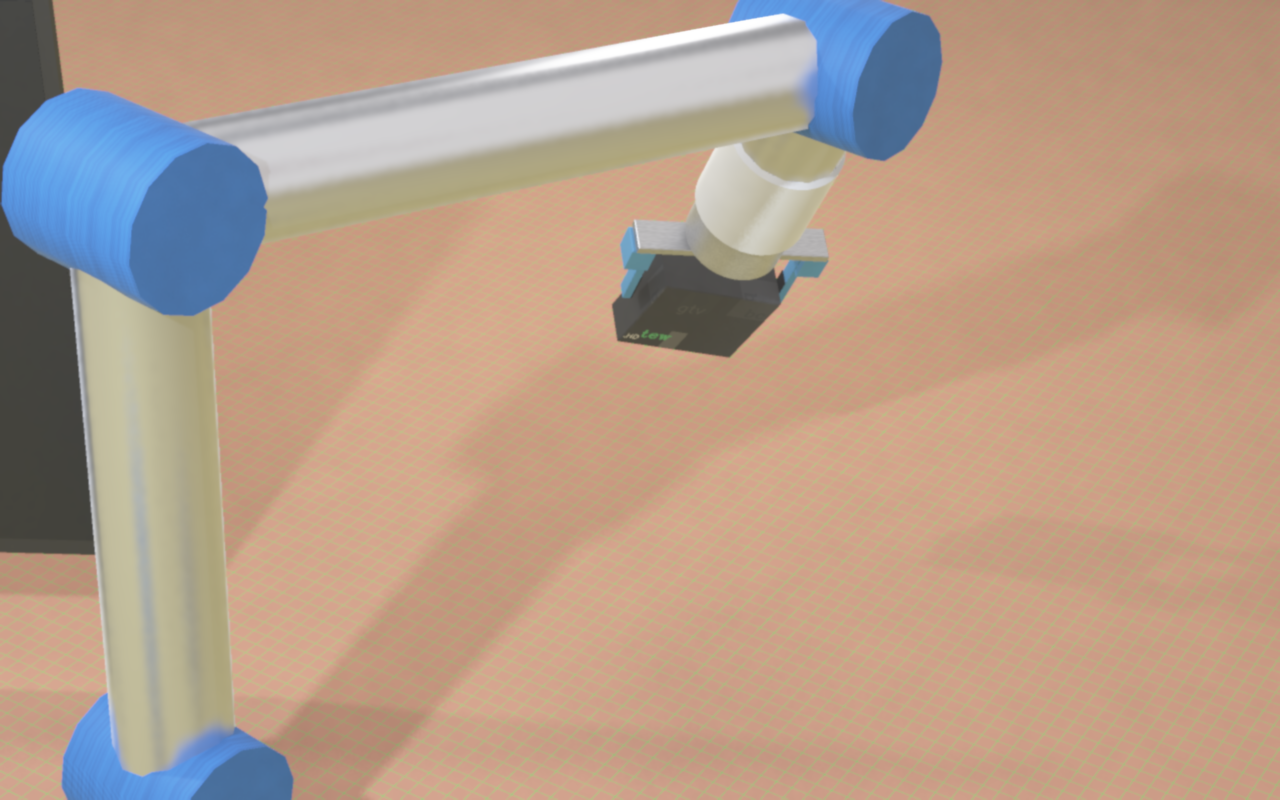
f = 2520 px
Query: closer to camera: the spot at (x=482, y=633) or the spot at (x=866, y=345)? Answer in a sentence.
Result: I'd say the spot at (x=482, y=633).
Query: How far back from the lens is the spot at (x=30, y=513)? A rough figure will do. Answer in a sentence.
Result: I'd estimate 1.5 m.
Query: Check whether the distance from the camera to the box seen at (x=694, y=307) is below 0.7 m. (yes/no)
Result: no
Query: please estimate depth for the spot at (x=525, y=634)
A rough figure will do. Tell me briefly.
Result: Somewhere near 1.7 m.
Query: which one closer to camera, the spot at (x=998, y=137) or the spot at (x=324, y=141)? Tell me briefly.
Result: The spot at (x=324, y=141).
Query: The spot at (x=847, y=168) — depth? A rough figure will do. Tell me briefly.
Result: Depth: 2.3 m.
